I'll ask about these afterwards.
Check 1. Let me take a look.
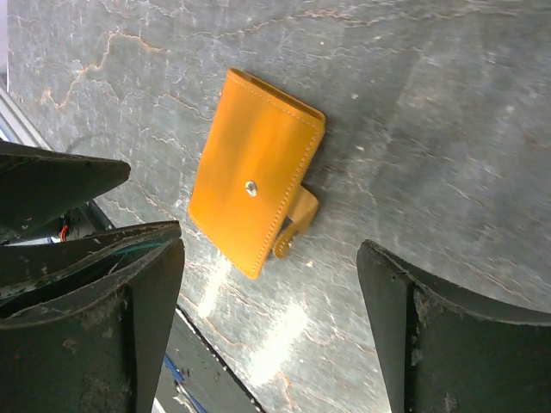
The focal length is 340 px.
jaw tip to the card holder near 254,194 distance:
5.2 centimetres
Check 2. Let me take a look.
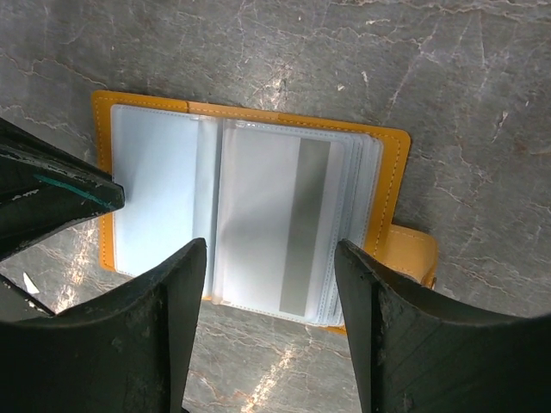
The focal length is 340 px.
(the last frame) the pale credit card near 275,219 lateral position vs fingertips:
right: 0.3 centimetres
